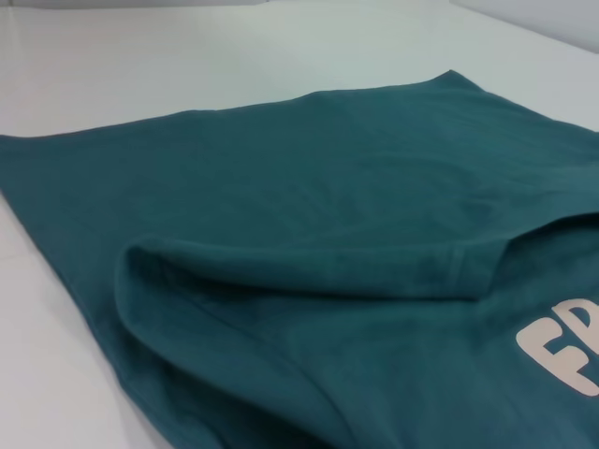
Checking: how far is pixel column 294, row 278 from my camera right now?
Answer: 31.2 centimeters
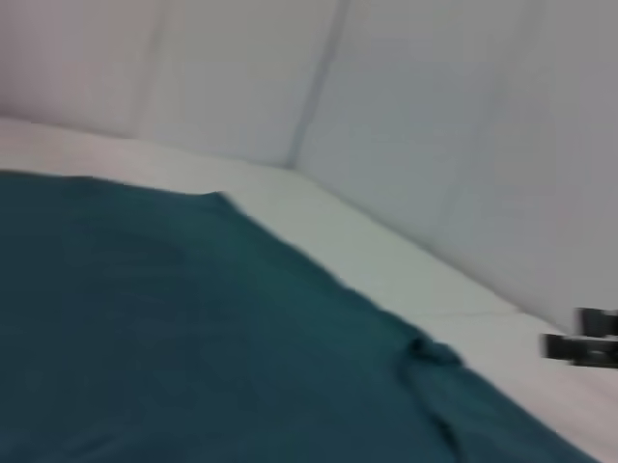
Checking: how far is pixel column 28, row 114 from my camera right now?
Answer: 89.6 centimeters
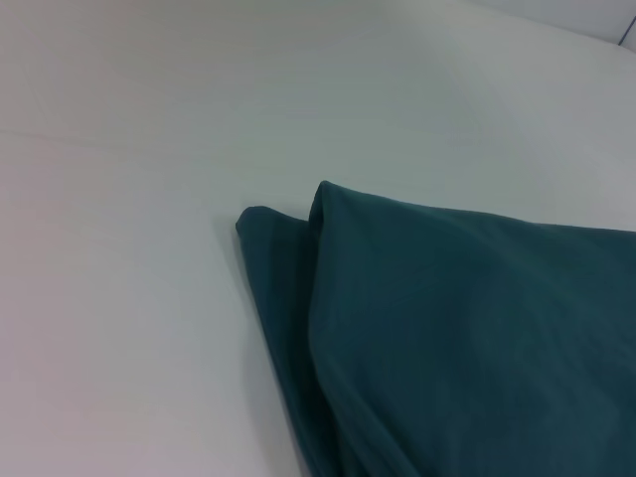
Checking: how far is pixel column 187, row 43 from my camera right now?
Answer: 50.0 centimeters
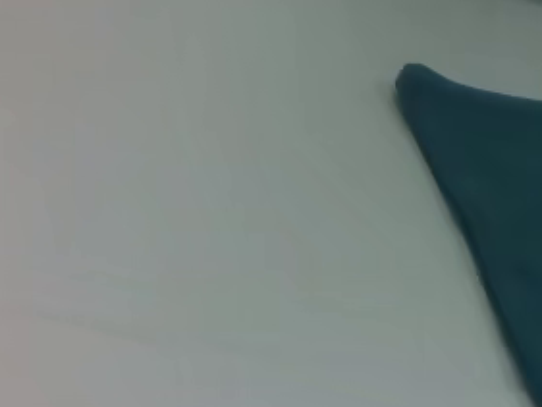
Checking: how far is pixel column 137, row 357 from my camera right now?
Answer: 36.8 centimeters
